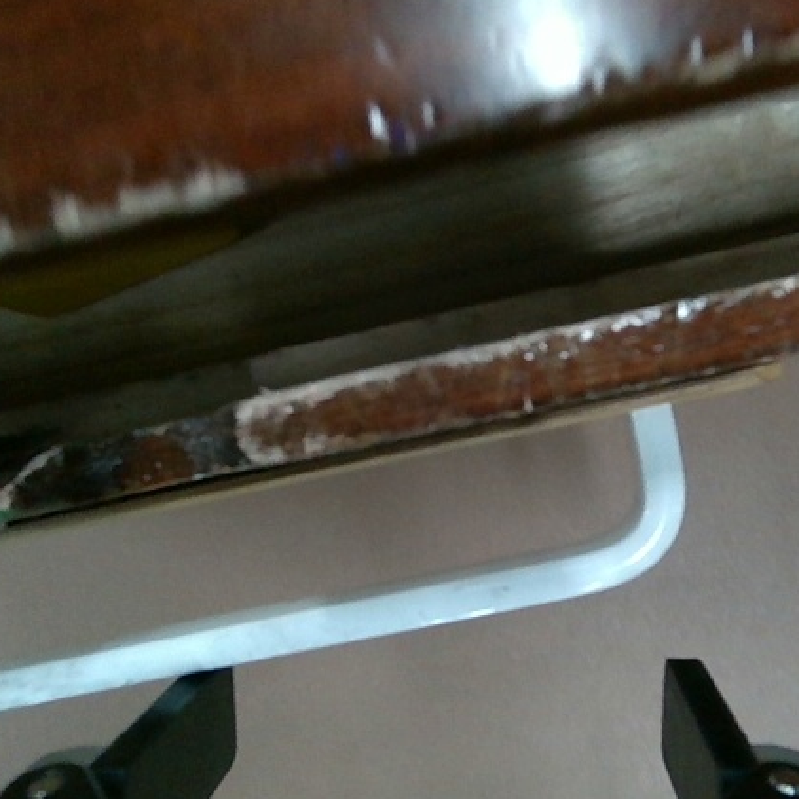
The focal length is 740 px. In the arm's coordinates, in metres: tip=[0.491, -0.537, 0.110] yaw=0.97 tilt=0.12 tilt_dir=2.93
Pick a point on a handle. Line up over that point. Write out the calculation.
Handle: pixel (374, 612)
Spot straight below the gripper: (482, 587)
Gap right in the image ~ -0.009 m
Gap up in the image ~ 0.026 m, after correcting for the viewing angle (in raw pixels, the point is below the landing spot)
Image right, in the arm's axes = (cos(yaw), sin(yaw)) = (cos(0.97), sin(0.97)) = (0.565, 0.825)
Image up, in the arm's axes = (-sin(yaw), cos(yaw)) = (-0.825, 0.565)
Move = gap right * image right + gap up * image up = -0.009 * (0.565, 0.825) + 0.026 * (-0.825, 0.565) = (-0.027, 0.007) m
Goal = tip + move = (0.491, -0.537) + (-0.027, 0.007) = (0.464, -0.530) m
Distance to move = sqrt((-0.027)**2 + 0.007**2) = 0.028 m
Lined up already (within 0.02 m)? 0.028 >= 0.02, so no
